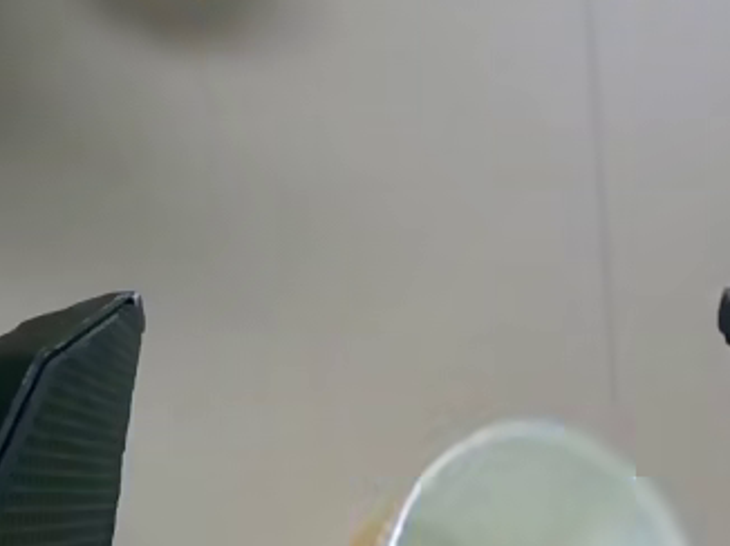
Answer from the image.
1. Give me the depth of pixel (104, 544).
The depth is 90 mm.
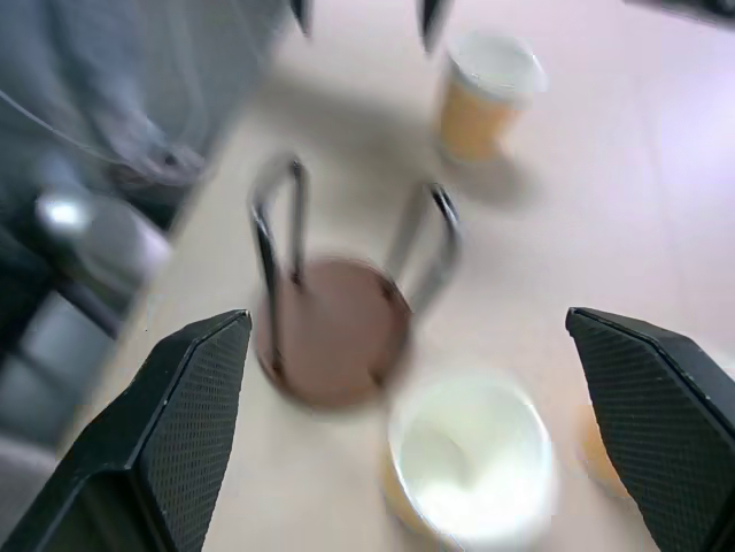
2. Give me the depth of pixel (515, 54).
The depth is 362 mm.
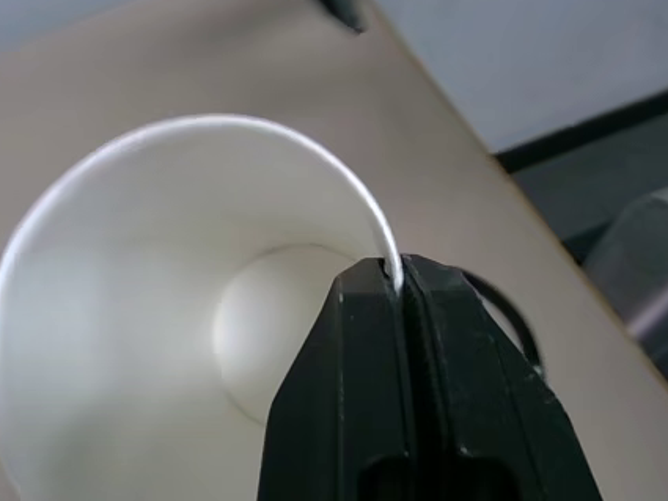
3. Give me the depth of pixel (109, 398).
The depth is 123 mm.
